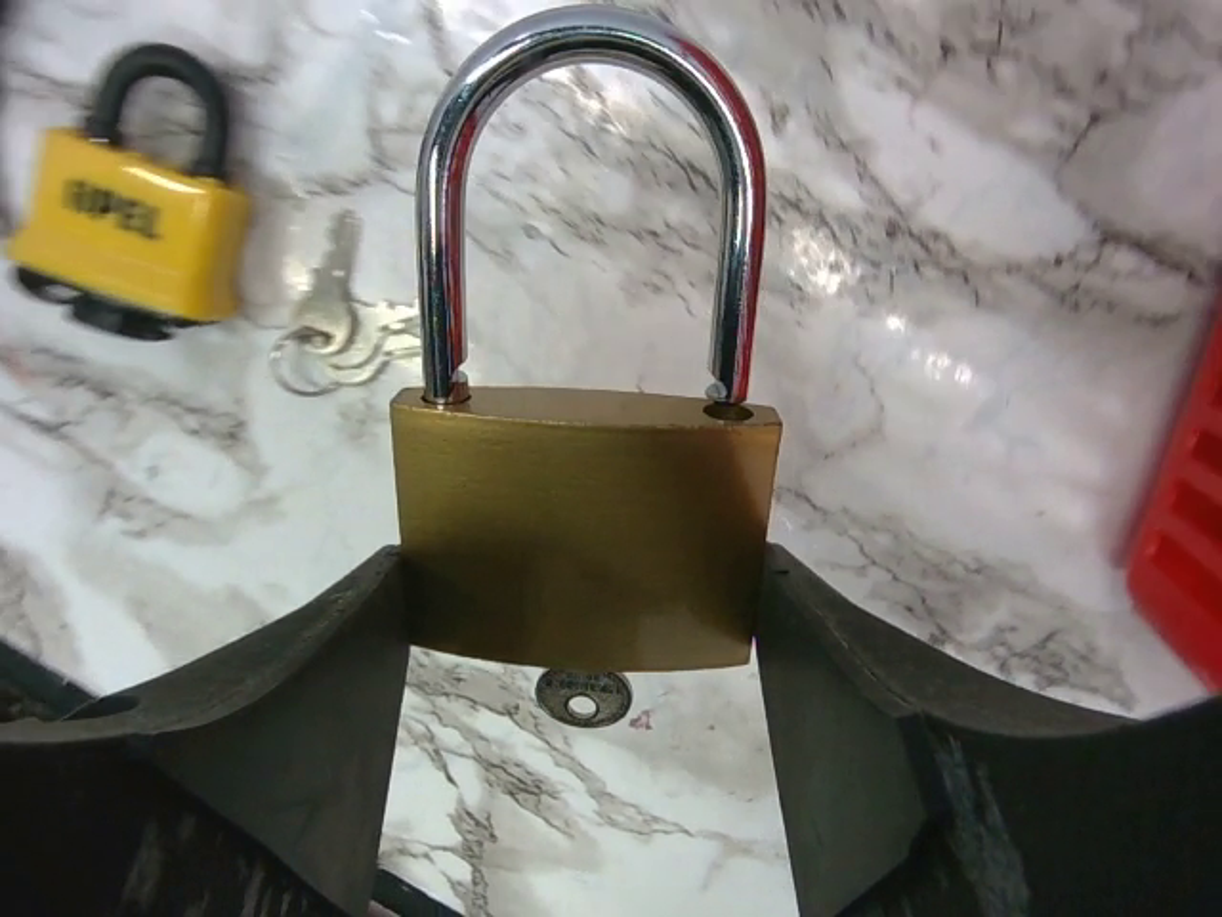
At what distance from the camera does the thin key at (325, 310) appear? In inches, please.
Answer:
8
I want to know how far the thin key at (325, 310) is from the brass padlock at (583, 526). In inches, please.
Answer:
5
Pick the nearer of the shackle at (562, 37) and the yellow padlock at (128, 239).
Answer:
shackle
